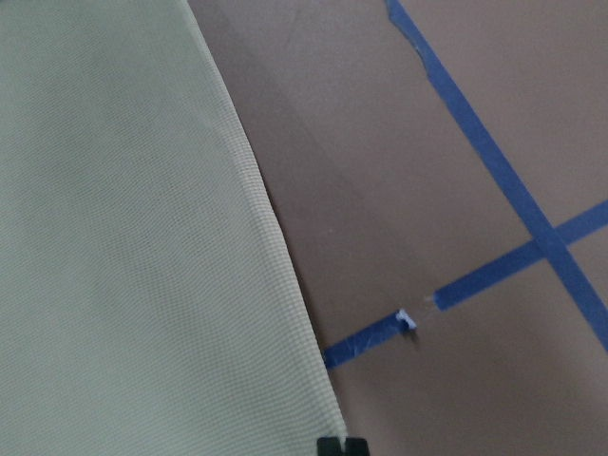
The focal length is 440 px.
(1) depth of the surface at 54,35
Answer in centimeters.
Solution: 27.4 centimeters.
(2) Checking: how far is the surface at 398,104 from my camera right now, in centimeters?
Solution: 22.8 centimeters.
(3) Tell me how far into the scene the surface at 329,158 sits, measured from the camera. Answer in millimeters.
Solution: 230 millimeters.
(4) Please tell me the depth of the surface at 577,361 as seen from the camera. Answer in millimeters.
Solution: 194 millimeters.
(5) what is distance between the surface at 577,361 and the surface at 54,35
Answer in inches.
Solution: 13.4 inches.
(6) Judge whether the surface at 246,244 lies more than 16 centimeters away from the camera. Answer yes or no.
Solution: Yes.
